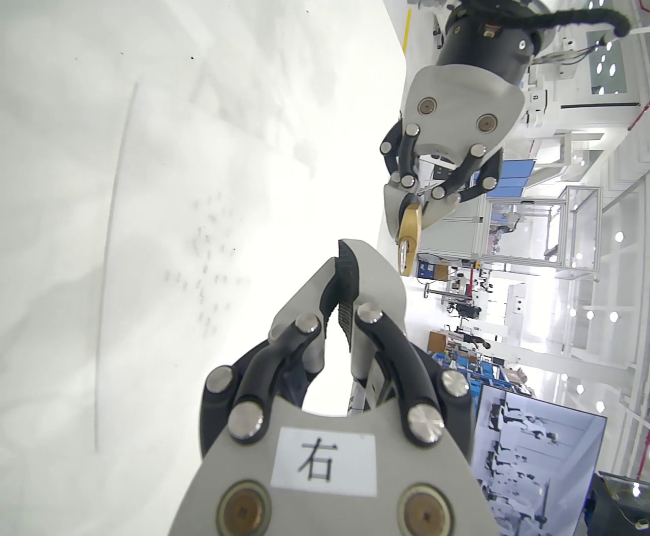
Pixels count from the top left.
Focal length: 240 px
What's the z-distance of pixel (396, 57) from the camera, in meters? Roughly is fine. 0.54 m
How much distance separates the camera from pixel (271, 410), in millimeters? 62 mm
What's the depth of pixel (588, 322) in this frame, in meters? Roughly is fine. 4.44 m
